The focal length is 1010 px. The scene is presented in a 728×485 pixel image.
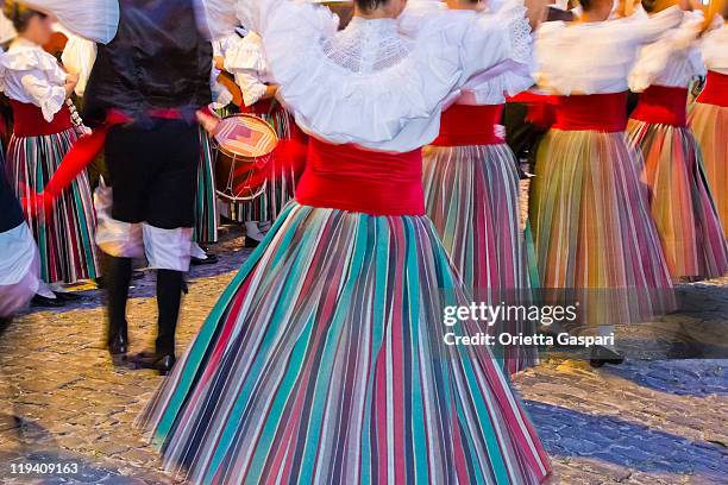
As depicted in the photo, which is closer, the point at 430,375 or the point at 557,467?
the point at 430,375

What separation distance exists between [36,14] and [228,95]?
2.08 meters

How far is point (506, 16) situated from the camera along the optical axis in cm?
311

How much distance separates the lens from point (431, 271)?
3014 millimetres

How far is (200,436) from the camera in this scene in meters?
2.90

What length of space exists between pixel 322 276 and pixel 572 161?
220 centimetres

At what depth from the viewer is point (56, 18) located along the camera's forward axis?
11.8 ft

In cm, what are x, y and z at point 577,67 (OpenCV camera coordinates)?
(96, -79, 456)

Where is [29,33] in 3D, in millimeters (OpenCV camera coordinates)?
(-1210, -754, 3662)

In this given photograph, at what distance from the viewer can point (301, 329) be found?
2848 mm

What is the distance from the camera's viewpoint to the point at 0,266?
3186mm

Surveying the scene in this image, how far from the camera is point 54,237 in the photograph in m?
5.62

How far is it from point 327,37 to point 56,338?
8.87 feet

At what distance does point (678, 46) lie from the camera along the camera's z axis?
5098mm

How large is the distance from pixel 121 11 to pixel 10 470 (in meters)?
1.81

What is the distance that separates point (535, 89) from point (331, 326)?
2.47m

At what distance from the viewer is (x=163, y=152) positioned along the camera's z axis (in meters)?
4.29

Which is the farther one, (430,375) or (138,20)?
(138,20)

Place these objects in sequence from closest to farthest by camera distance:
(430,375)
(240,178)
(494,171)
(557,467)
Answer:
(430,375)
(557,467)
(494,171)
(240,178)

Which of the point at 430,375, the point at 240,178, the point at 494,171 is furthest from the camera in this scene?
the point at 240,178

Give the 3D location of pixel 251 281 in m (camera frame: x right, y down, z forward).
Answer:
(-0.34, 0.12, 3.03)

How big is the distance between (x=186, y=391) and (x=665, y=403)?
2.28m

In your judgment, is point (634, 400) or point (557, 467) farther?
point (634, 400)
